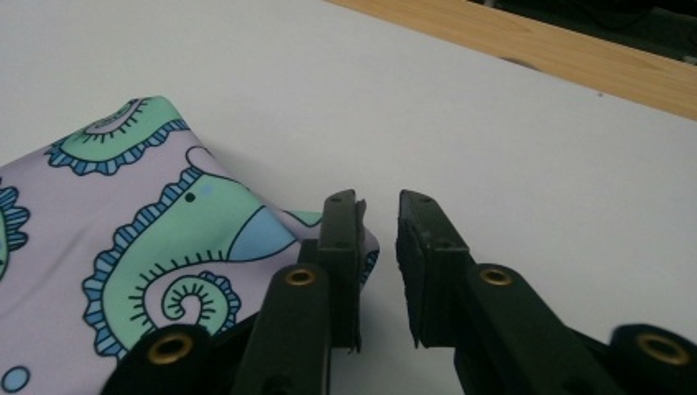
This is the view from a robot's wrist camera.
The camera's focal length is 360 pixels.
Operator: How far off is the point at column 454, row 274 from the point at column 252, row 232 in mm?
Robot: 69 mm.
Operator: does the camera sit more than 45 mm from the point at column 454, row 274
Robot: Yes.
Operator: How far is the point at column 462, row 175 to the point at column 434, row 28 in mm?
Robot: 155 mm.
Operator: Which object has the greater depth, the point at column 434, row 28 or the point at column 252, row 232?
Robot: The point at column 434, row 28.
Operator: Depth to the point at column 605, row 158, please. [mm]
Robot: 177 mm.
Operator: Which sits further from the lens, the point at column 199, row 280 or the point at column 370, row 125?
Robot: The point at column 370, row 125.
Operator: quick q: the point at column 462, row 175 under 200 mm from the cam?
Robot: Yes.
